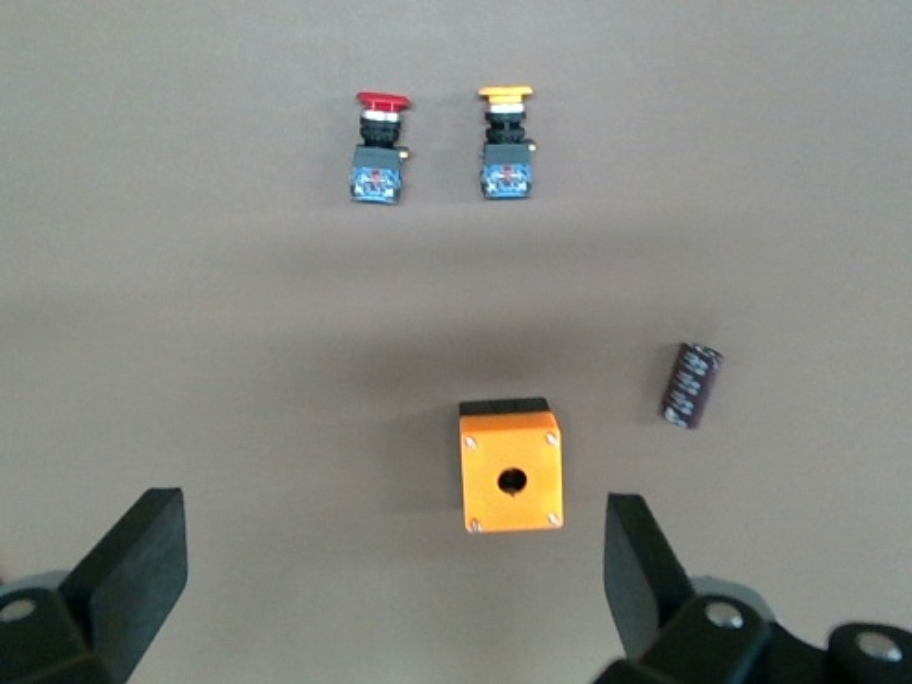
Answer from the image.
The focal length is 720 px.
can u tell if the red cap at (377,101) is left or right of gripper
left

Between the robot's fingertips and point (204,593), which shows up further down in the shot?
point (204,593)

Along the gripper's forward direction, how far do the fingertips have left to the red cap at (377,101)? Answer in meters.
0.358m

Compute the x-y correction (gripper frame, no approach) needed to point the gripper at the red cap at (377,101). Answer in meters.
left 0.037m; up 0.125m

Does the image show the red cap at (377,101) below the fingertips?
no

